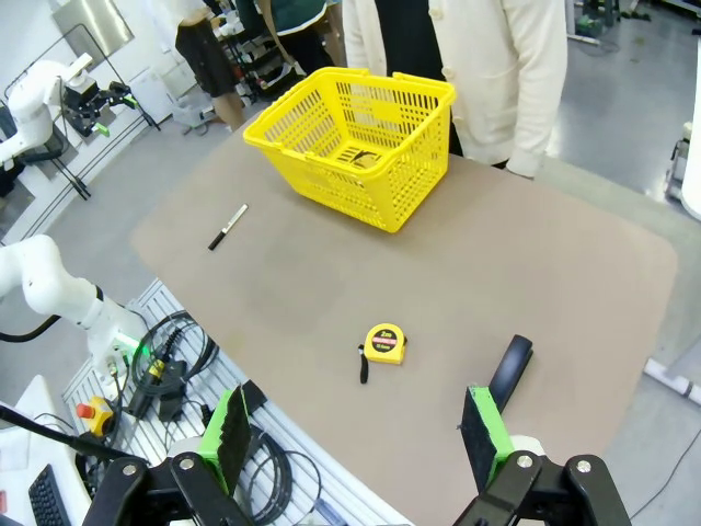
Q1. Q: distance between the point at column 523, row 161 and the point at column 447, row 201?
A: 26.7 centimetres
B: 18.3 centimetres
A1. B: 18.3 centimetres

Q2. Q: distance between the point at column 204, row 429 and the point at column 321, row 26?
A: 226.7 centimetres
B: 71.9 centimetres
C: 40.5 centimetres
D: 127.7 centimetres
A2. A: 226.7 centimetres

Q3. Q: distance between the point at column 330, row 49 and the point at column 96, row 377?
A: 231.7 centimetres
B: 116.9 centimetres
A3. A: 231.7 centimetres

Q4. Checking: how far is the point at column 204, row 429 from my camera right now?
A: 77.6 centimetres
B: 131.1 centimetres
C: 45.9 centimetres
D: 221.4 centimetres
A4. A: 77.6 centimetres

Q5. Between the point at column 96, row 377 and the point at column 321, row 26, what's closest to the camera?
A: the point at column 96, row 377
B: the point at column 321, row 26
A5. A: the point at column 96, row 377

